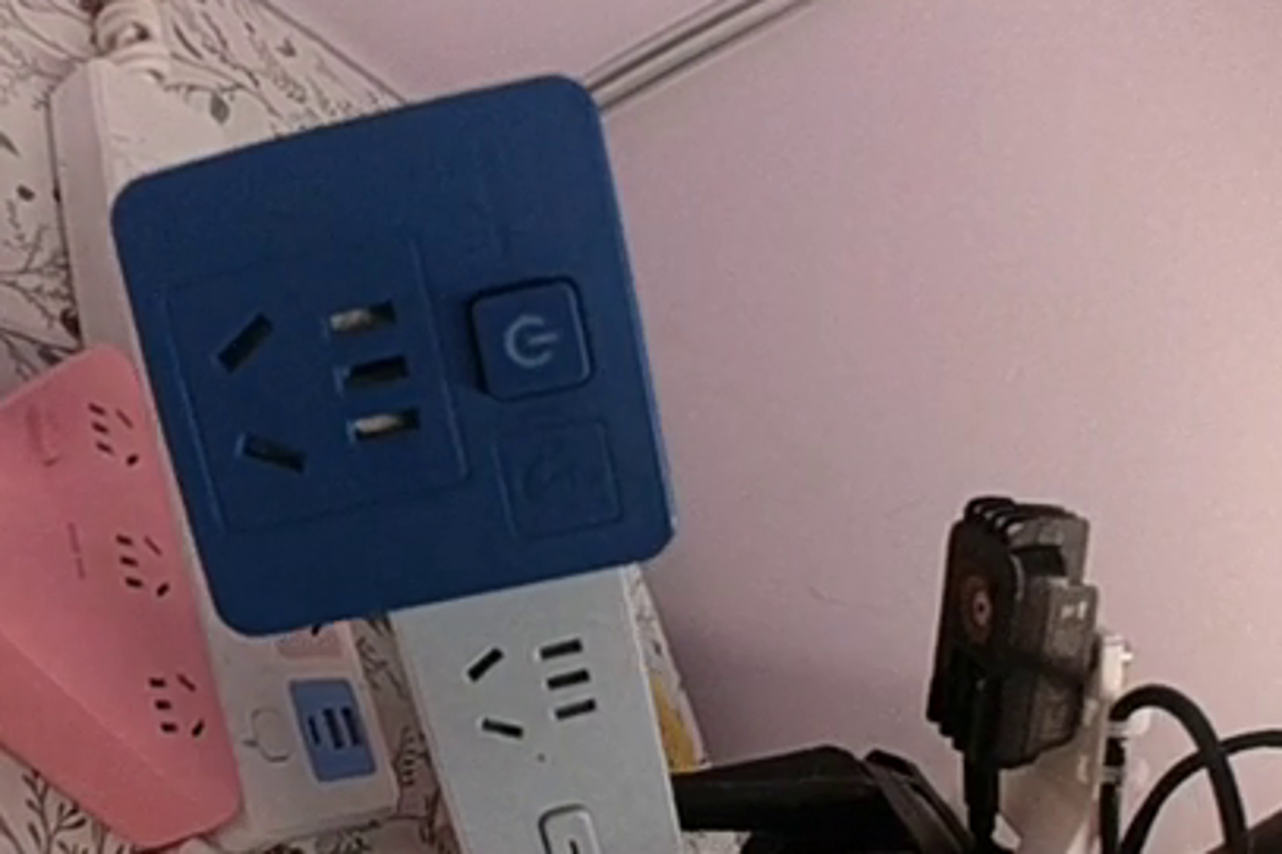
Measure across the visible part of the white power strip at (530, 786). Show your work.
Actual size ~ 4.3 cm
Opposite edges: (448, 807), (662, 753)
Apparent size = sqrt((662 - 448)**2 + (807 - 753)**2) = 221 px
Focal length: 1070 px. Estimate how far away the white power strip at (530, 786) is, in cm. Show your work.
Distance from the camera = focal length * actual size / apparent size = 1070 * 4.3 / 221 = 20.8 cm
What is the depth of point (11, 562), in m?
0.235
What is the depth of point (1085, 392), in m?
0.712
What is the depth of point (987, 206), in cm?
74.9
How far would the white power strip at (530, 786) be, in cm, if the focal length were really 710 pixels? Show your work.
Distance from the camera = focal length * actual size / apparent size = 710 * 4.3 / 221 = 13.8 cm
